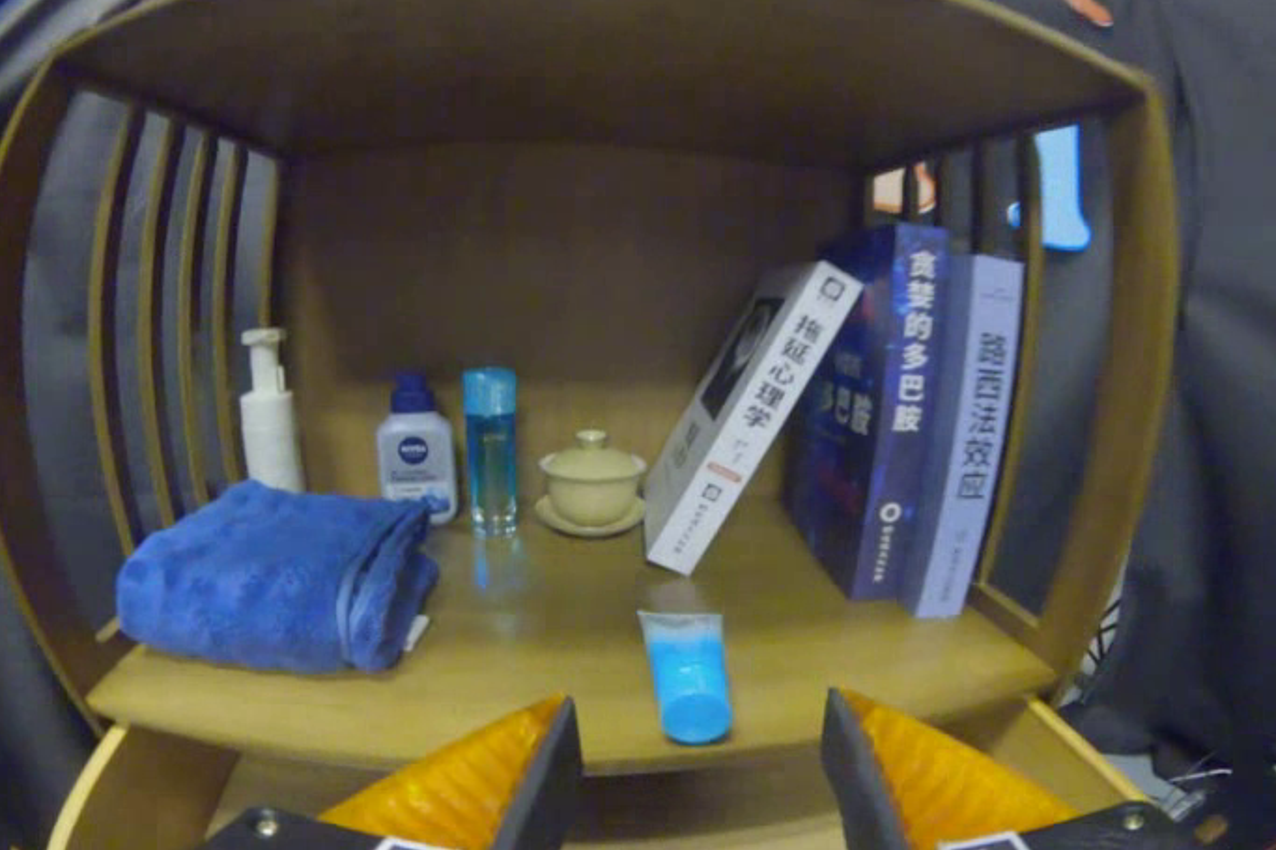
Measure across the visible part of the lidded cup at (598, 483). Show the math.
Real span ≈ 7.4 cm
Edges: (541, 481), (640, 486)
Span in pixels = √((640 - 541)² + (486 - 481)²) = 99 px
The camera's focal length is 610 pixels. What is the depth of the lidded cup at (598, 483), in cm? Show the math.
Depth = focal length × real span / span in pixels = 610 × 7.4 / 99 = 45.6 cm
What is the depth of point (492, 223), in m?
0.449
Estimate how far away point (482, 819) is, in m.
0.087
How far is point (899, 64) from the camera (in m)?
0.244
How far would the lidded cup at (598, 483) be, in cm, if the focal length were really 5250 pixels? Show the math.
Depth = focal length × real span / span in pixels = 5250 × 7.4 / 99 = 392.4 cm
